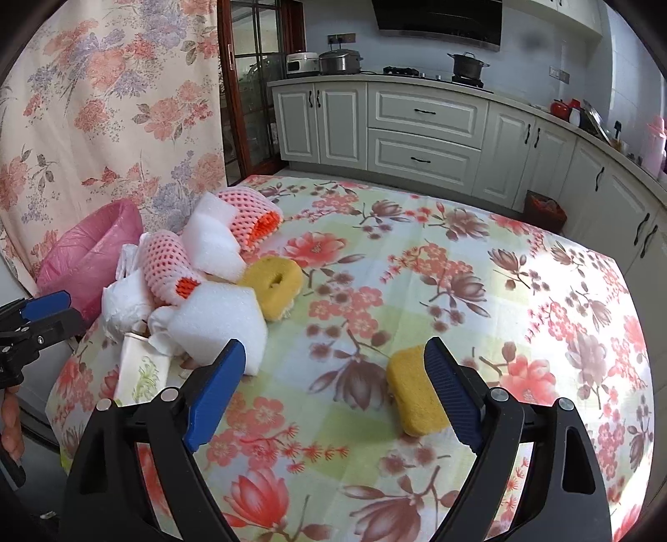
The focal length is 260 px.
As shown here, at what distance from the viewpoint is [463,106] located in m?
1.084

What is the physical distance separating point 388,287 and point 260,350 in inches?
5.70

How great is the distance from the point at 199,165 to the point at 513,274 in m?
0.752

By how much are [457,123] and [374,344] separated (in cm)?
149.6

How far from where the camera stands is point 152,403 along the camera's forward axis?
6.1 cm

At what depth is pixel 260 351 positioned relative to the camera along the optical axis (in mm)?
202

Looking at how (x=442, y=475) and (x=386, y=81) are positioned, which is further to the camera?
(x=386, y=81)

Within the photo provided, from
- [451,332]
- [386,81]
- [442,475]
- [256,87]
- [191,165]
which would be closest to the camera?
[442,475]

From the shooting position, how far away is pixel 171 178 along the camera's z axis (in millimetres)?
537

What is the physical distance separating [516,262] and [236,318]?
341mm

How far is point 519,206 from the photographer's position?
1.281 meters

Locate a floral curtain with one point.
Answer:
(109, 104)

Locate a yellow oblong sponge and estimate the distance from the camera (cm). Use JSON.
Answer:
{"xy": [413, 394], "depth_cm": 15.8}

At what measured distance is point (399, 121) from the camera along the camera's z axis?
133.8cm

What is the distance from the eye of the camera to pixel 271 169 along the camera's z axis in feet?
6.602

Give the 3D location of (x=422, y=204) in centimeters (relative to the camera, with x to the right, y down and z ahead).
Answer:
(14.0, -11.3, 38.3)

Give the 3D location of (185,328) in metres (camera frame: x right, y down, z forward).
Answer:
(-0.108, 0.039, 0.162)

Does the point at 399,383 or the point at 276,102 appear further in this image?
the point at 276,102

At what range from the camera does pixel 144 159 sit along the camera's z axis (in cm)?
44.1
